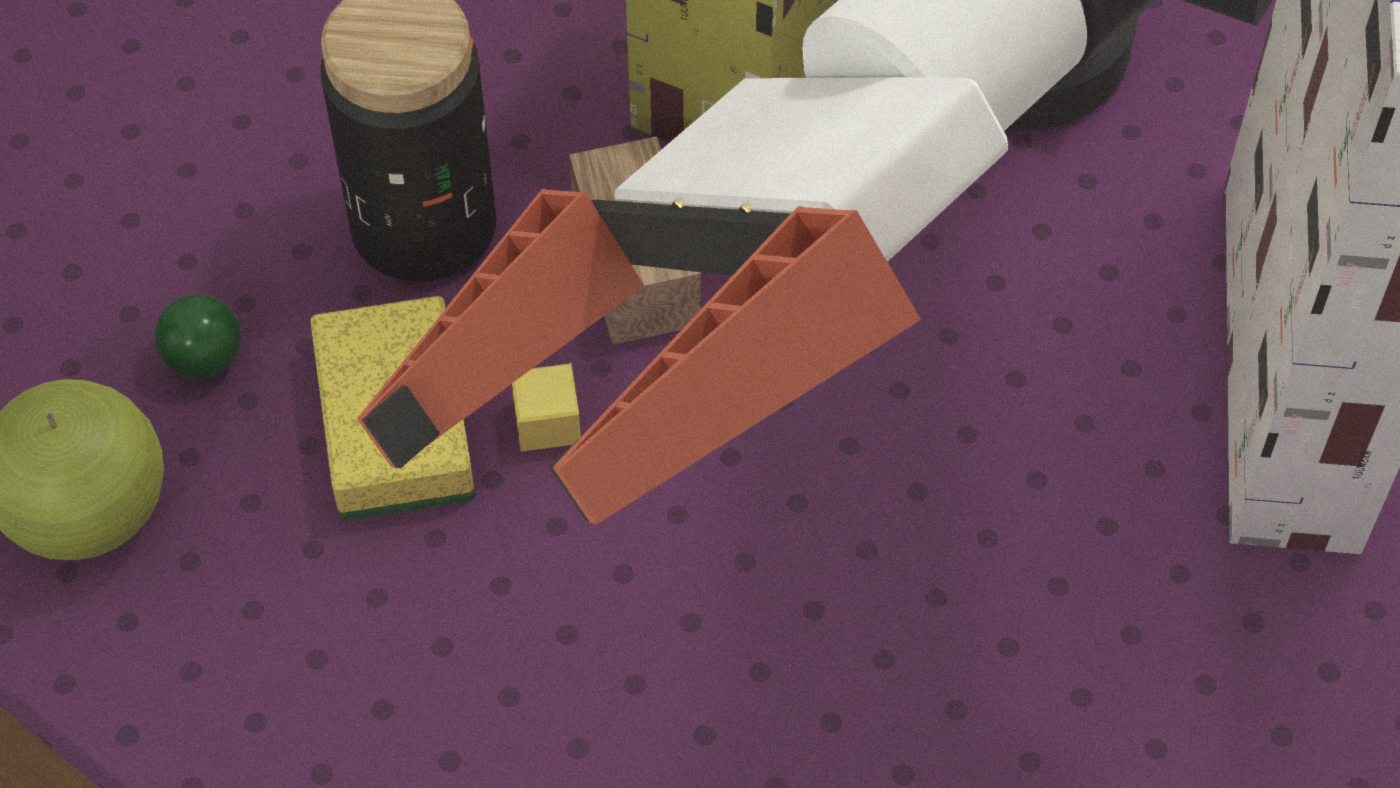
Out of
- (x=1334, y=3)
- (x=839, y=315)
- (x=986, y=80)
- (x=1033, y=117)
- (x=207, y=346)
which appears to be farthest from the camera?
(x=1033, y=117)

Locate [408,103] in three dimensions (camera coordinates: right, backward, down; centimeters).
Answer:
(-11.6, -105.1, -11.6)

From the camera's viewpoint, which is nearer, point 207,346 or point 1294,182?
point 1294,182

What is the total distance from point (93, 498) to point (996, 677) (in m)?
0.365

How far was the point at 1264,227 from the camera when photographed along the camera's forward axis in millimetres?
1065

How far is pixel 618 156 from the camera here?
1.145 m

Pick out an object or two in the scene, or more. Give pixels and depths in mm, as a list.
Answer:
- cube (546, 408): 1093 mm
- jar (409, 135): 1064 mm

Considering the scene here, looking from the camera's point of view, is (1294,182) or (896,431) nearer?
(1294,182)

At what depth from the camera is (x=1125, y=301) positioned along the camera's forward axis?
1153mm

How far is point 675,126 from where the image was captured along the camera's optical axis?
3.893ft

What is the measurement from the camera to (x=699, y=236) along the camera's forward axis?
72.1cm

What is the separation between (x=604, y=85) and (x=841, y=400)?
0.201 metres

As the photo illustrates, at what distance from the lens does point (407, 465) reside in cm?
107.6

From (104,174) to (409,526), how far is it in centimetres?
23.4

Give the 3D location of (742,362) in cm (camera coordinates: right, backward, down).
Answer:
(1.0, -64.4, -0.8)

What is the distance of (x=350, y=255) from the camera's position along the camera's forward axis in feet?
3.825

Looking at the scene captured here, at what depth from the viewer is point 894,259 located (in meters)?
1.165

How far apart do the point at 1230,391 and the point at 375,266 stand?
0.372m
